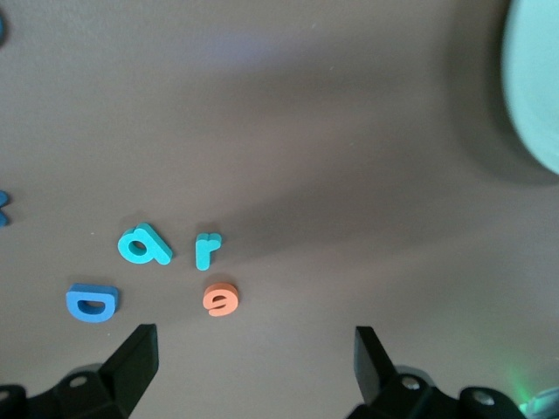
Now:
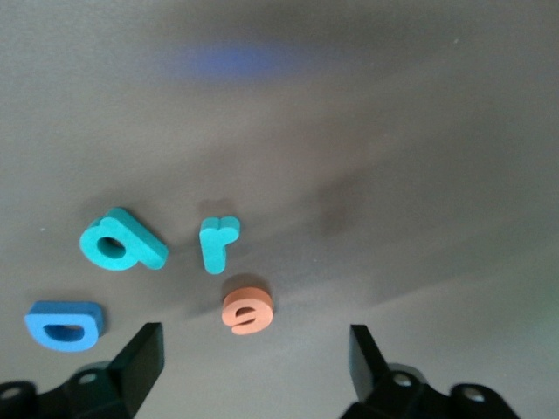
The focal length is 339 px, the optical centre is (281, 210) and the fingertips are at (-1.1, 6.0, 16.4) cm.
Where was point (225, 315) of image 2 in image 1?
[204, 300]
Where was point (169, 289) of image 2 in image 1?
[170, 279]
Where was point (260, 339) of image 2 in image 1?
[228, 320]
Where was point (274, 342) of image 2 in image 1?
[238, 324]
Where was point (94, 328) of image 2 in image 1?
[113, 305]
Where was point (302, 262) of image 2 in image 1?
[261, 267]
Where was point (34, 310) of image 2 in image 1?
[73, 289]
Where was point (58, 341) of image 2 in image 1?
[85, 313]
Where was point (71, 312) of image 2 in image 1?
[98, 292]
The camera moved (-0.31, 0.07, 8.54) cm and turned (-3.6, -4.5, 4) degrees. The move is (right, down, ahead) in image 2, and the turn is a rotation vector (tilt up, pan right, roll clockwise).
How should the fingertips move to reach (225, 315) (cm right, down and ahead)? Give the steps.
In image 1: (204, 300)
Lens distortion: small
Corrected for the turn = (204, 300) rotated by (3.6, 4.5, -4) degrees = (238, 281)
Disparity in y = 281 - 315 = -34 px
Pixels from centre = 281 - 210 = 71 px
Depth = (focal length * move down - pixels from centre * move ahead) / disparity = (339 * 0.07 - 71 * 8.54) / (-34) = (23.73 - 606.34) / (-34) = -582.61 / (-34) = 17.1 cm
Right of the camera = (x - centre x) * depth / focal length = (225 - 281) * 17.1 / 339 = -2.8 cm
Down from the camera = (y - centre y) * depth / focal length = (315 - 210) * 17.1 / 339 = 5.3 cm
From the fingertips = (right, down, depth) - fingertips = (-2.8, 5.3, 17.1) - (-1.1, 6.0, 16.4) = (-1.7, -0.7, 0.7) cm
Between the fingers? maybe
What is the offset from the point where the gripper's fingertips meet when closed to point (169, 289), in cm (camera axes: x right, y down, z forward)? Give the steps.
In image 1: (170, 279)
Lens distortion: small
Corrected for the turn = (170, 279) rotated by (3.6, 4.5, -4) degrees = (204, 262)
Disparity in x = 204 - 169 = 35 px
Pixels from centre = 204 - 281 = -77 px
Depth = (focal length * move right - pixels from centre * move ahead) / disparity = (339 * (-0.31) - (-77) * 8.54) / 35 = (-105.09 - (-657.58)) / 35 = 552.49 / 35 = 15.8 cm
Right of the camera = (x - centre x) * depth / focal length = (169 - 281) * 15.8 / 339 = -5.2 cm
Down from the camera = (y - centre y) * depth / focal length = (289 - 210) * 15.8 / 339 = 3.7 cm
From the fingertips = (right, down, depth) - fingertips = (-5.2, 3.7, 15.8) - (-1.1, 6.0, 16.4) = (-4.1, -2.3, -0.6) cm
Between the fingers? no
